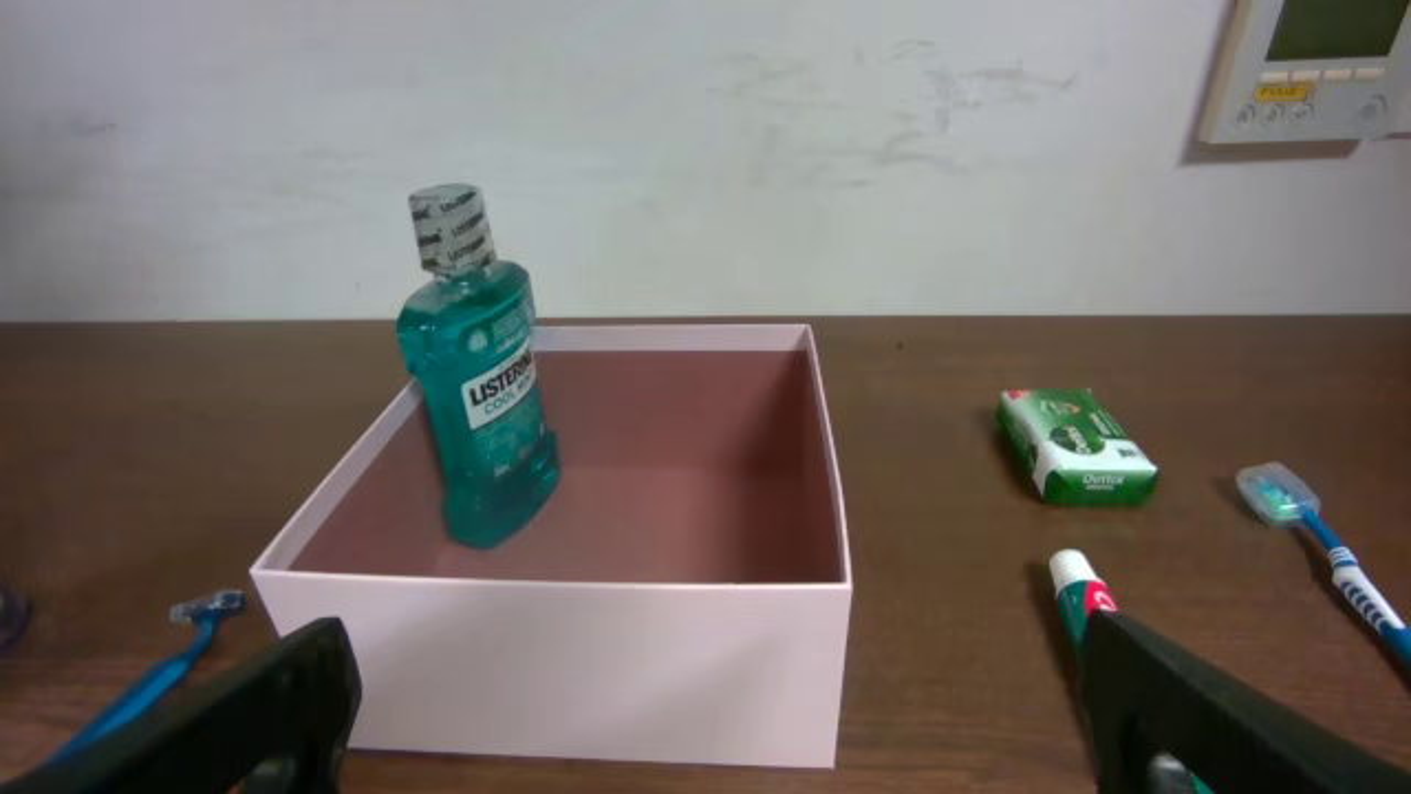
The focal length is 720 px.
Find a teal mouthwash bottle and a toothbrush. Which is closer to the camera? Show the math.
Teal mouthwash bottle: pixel (468, 316), depth ≈ 31.3 cm
Toothbrush: pixel (1275, 492), depth ≈ 37.0 cm
Depths: 31.3 < 37.0
Closer to the camera: teal mouthwash bottle
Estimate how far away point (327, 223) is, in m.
0.618
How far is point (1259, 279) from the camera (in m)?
0.596
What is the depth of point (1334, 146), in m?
0.544
